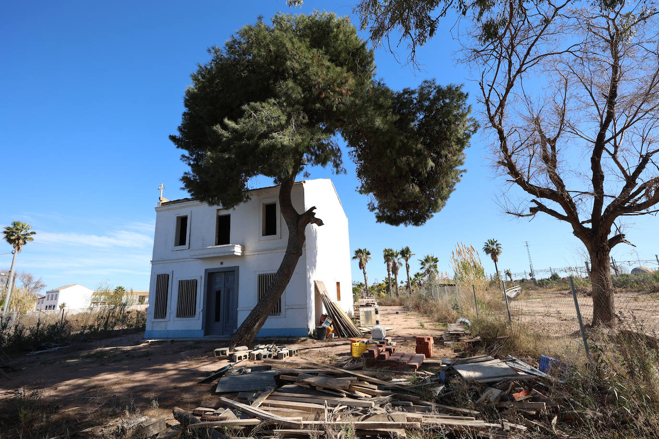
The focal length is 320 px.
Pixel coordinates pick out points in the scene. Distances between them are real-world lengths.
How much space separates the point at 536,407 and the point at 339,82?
31.9ft

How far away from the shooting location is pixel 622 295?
11.0m

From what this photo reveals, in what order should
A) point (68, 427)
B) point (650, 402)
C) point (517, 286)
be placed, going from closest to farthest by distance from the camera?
point (650, 402), point (68, 427), point (517, 286)

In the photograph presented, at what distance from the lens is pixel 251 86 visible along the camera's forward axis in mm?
10758

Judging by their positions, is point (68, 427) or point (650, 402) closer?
point (650, 402)

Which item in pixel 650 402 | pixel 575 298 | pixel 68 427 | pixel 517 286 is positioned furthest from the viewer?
pixel 517 286

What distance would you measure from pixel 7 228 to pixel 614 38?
44688 mm

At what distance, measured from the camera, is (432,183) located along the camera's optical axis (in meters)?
11.6

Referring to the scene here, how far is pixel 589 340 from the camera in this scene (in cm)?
595

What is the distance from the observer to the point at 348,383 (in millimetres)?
5438

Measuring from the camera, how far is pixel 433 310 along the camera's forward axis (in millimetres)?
18578

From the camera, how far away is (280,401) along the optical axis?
17.1 ft

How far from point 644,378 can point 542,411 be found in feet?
4.76

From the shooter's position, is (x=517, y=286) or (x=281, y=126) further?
(x=517, y=286)

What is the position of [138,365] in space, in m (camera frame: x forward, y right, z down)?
(9.46, -5.72, 4.40)

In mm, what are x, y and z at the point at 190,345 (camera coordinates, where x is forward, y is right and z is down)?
(12688, -5587, 5066)

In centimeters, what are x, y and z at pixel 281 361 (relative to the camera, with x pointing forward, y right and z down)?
(890, -136, 400)

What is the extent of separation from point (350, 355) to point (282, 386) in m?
3.50

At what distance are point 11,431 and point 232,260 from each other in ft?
32.7

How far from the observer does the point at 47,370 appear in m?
9.48

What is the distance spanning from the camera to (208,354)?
1034cm

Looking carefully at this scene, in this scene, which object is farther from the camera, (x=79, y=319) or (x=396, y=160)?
(x=79, y=319)

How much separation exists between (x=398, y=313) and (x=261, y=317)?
15054 millimetres
